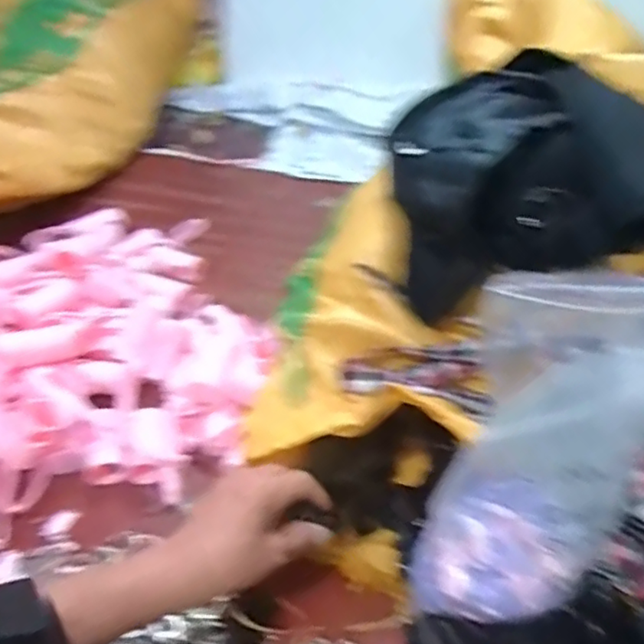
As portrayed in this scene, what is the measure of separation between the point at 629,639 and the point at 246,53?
4.182 ft

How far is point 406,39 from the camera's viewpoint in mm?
1606

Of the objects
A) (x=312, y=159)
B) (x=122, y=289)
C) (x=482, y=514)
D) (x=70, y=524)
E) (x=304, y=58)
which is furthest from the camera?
(x=304, y=58)

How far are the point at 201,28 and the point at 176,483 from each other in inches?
35.48

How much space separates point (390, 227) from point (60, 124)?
0.506 m

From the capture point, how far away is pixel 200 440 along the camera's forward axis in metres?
0.537

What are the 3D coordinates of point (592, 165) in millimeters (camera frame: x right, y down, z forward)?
(236, -137, 525)

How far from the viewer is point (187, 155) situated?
38.48 inches

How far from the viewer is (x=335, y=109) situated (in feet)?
3.506

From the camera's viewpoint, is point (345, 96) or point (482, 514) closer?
point (482, 514)

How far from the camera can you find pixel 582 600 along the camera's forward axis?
0.421 meters

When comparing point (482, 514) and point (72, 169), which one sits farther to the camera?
point (72, 169)

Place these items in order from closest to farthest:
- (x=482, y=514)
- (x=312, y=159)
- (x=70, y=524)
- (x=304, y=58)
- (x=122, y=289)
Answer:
(x=482, y=514) < (x=70, y=524) < (x=122, y=289) < (x=312, y=159) < (x=304, y=58)

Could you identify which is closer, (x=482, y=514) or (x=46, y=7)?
(x=482, y=514)

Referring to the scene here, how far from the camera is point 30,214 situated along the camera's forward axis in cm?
80.9

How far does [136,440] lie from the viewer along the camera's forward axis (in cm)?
54.2

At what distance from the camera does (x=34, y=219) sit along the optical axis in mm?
818

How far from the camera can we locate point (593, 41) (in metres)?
0.788

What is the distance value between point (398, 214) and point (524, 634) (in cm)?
37.7

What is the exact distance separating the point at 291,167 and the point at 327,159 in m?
0.064

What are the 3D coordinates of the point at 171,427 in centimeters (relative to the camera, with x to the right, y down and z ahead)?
(-13.7, 9.6, 55.0)

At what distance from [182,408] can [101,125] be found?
0.508 m

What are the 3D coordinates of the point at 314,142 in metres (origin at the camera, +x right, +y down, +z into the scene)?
(-0.013, -0.309, 1.048)
